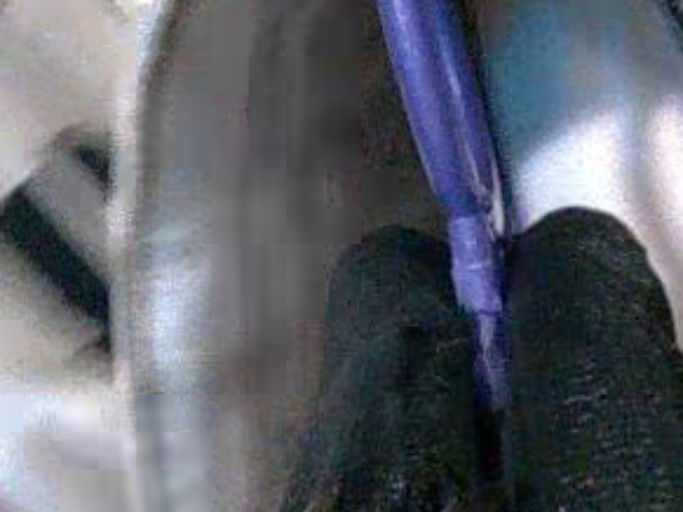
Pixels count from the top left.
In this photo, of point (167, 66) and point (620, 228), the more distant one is point (167, 66).
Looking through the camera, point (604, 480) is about 2.3 inches away.
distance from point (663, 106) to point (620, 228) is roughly 1.6 inches
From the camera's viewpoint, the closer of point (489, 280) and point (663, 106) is point (489, 280).
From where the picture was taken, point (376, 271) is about 3.4 inches away.
